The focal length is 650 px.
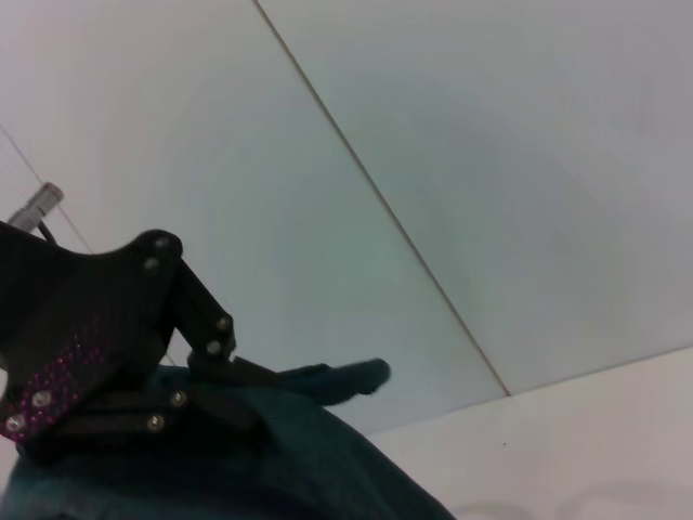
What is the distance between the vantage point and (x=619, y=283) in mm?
456

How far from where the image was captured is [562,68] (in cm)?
41.5

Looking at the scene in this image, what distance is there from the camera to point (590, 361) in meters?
0.49

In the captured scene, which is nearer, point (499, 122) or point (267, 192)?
point (499, 122)

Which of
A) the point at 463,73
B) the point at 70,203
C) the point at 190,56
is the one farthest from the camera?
the point at 70,203

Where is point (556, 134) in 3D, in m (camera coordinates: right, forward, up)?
(0.133, 0.433, 0.084)

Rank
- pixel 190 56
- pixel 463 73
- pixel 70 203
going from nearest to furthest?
1. pixel 463 73
2. pixel 190 56
3. pixel 70 203

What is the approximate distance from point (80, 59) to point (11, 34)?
9.3 cm

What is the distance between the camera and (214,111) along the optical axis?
56.0 cm

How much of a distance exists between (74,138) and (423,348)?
1.329 ft

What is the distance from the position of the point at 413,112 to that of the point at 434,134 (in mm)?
23

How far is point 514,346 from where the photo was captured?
1.701ft

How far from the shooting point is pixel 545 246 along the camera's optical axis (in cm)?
47.0

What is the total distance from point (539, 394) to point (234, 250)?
301 mm

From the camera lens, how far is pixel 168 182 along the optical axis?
623mm

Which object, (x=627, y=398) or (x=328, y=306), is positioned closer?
(x=627, y=398)

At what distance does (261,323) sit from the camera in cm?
64.5

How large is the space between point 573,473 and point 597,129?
22.3 centimetres

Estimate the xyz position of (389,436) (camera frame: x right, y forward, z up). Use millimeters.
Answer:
(34, 626, -166)

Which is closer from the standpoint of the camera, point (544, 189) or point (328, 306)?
point (544, 189)

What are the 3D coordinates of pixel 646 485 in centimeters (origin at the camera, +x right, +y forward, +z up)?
(17.1, 38.6, -13.0)

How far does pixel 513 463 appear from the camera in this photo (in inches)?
18.88

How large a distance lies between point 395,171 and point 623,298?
186 millimetres
